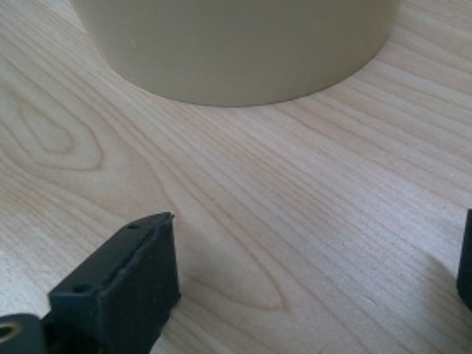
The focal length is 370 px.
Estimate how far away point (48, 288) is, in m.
0.102
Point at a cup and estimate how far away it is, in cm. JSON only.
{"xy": [230, 53], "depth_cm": 11.3}
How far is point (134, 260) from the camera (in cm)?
6.4
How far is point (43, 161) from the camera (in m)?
0.123
